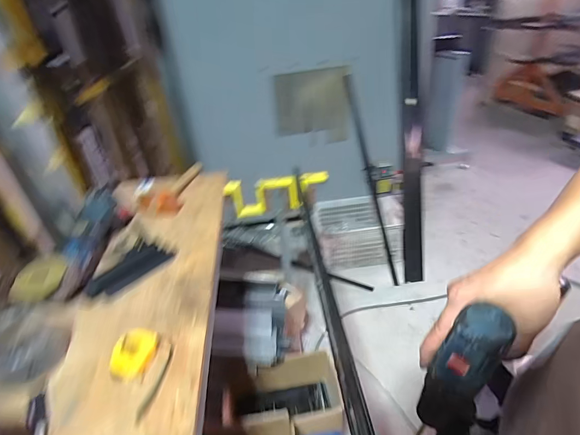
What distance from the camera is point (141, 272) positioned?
30.61 inches

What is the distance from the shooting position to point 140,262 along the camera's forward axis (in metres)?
0.798

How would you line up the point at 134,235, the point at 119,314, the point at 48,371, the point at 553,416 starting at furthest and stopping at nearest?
the point at 134,235 > the point at 119,314 > the point at 48,371 > the point at 553,416

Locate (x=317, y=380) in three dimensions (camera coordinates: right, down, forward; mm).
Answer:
(100, 579, 1211)

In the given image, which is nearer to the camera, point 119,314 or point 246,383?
point 119,314

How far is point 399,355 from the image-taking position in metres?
1.544

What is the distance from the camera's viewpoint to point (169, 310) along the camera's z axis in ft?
2.210

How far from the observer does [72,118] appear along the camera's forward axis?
1248 mm

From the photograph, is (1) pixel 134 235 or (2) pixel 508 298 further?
(1) pixel 134 235

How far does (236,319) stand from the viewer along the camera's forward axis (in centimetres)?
113.7

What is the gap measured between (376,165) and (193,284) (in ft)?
5.225

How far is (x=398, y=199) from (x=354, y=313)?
2.746ft

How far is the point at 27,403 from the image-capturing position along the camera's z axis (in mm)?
537

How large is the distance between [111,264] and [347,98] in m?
1.556

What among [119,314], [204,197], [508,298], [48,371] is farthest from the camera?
[204,197]

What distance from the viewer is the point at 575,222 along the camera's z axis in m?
0.329

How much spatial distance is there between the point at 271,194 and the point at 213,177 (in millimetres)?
235

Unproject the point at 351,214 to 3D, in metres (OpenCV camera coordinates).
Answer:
(0.401, -0.020, 2.204)

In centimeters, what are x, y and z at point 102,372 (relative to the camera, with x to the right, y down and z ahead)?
(-30.0, 24.8, 54.5)

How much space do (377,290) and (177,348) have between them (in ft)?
4.743

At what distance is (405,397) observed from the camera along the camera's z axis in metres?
1.374

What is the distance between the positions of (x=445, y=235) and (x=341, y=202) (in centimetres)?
72.4
